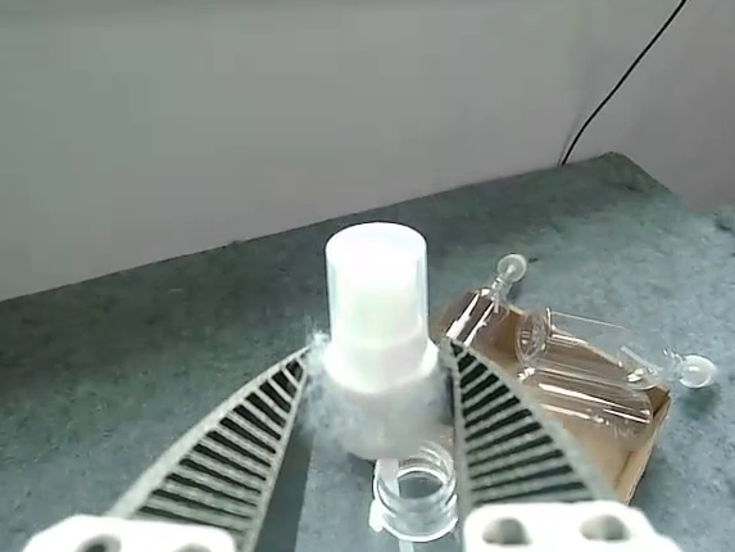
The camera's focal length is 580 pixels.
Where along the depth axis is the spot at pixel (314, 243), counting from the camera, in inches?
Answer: 21.7
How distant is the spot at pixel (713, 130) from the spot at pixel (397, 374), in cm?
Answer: 92.4
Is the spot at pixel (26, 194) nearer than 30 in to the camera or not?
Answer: yes
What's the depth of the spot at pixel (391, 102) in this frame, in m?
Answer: 0.536
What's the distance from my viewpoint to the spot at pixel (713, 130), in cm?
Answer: 85.8
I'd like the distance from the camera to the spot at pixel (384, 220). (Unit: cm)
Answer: 59.3
